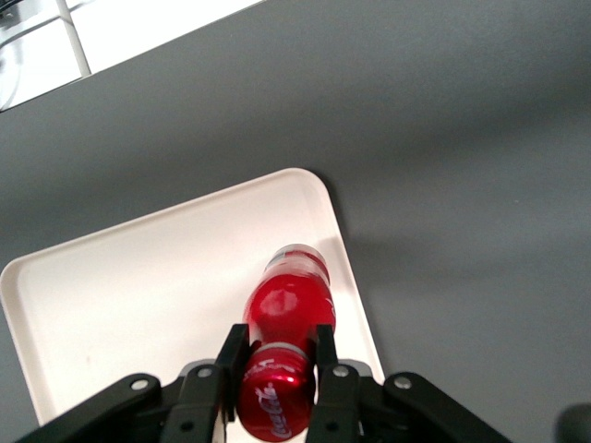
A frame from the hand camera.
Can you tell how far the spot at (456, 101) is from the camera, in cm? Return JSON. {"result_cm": 31.8}
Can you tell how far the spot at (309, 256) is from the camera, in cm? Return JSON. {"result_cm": 23.0}
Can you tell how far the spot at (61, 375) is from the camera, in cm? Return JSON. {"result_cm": 37.8}
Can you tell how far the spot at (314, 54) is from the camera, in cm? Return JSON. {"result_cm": 33.0}
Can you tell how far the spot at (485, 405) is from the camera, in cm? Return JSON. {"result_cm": 33.0}
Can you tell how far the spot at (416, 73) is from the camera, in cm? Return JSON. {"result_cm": 32.0}
